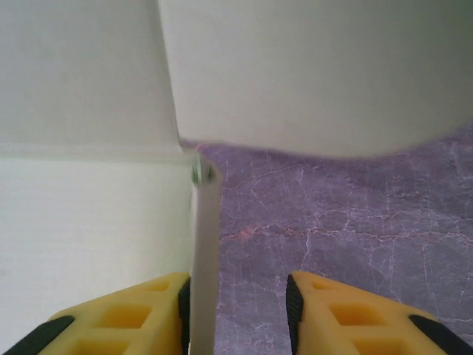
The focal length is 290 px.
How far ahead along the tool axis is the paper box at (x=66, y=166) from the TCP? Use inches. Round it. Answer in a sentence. The approach-axis offset between the TCP and the paper box at (x=66, y=166) is 3 in.
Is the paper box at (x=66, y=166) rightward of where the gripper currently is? no
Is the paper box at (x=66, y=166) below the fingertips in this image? No.
